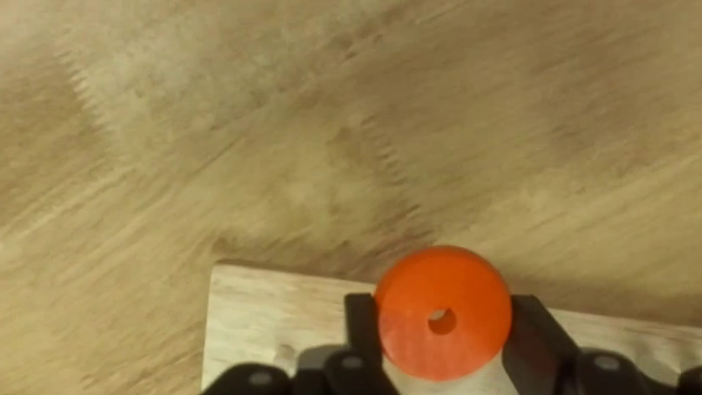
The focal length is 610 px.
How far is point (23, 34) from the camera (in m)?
0.20
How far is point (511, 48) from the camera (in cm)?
19.4
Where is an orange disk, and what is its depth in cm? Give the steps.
Position in the image: (443, 300)
Opposite edges: (435, 247), (454, 378)
Apparent span = sqrt((454 - 435)^2 + (378 - 247)^2) = 132 px
Real span ≈ 3.6 cm
Depth = focal length * real span / apparent span = 610 * 3.6 / 132 = 16.6 cm
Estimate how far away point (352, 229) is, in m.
0.20
